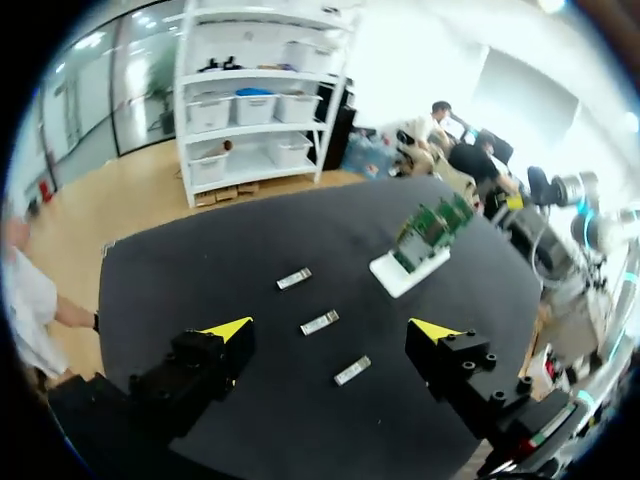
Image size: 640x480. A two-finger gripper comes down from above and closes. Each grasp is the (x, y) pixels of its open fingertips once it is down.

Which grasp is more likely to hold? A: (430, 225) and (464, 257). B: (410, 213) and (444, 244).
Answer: B

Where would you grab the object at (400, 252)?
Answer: [[410, 212], [442, 247]]

